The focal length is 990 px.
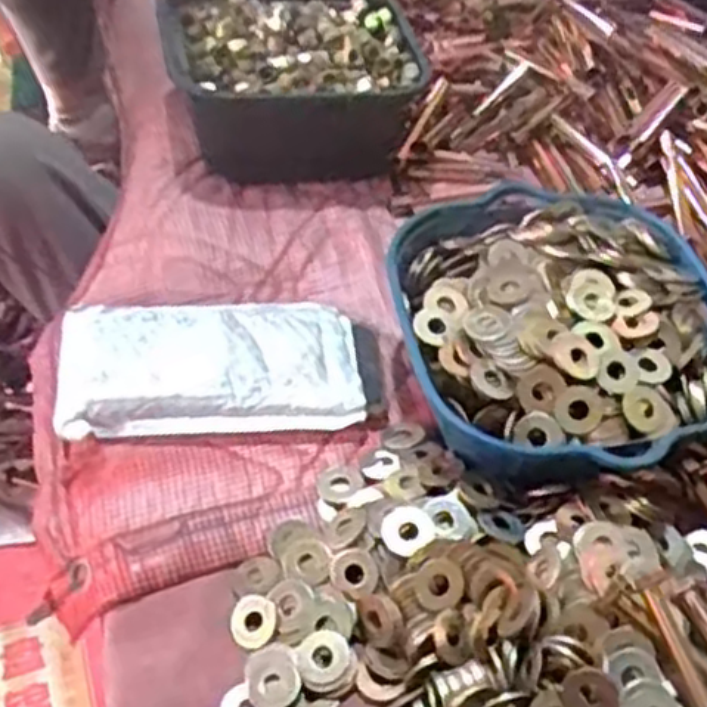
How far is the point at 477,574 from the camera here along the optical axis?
0.472m

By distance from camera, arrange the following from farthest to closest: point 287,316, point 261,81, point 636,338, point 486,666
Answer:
point 261,81 → point 287,316 → point 636,338 → point 486,666

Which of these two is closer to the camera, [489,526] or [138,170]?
[489,526]

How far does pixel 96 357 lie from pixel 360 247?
0.642ft

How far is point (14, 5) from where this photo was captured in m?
1.095

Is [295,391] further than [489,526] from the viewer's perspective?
Yes

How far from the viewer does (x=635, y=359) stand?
1.686ft

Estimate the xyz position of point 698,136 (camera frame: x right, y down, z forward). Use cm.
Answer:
(26.0, -16.3, 73.6)

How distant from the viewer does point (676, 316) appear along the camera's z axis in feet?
1.763

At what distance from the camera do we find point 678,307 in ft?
1.788

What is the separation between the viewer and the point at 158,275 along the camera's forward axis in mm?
618

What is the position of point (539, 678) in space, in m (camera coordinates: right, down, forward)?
(0.083, 0.145, 0.434)

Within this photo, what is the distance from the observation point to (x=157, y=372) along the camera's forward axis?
1.774 ft

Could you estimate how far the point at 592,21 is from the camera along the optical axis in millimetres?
777

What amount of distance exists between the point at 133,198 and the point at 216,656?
334 mm

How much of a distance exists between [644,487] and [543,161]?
0.992 feet

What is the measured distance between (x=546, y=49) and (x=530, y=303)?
1.146 feet

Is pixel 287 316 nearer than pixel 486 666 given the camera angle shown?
No

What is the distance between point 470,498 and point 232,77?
335mm

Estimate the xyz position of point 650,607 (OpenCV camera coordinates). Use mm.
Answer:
(133, 114, 435)

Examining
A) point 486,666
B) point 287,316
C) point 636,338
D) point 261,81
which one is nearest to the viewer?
point 486,666

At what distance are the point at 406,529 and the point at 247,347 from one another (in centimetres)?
14.7

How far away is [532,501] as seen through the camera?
0.499 meters
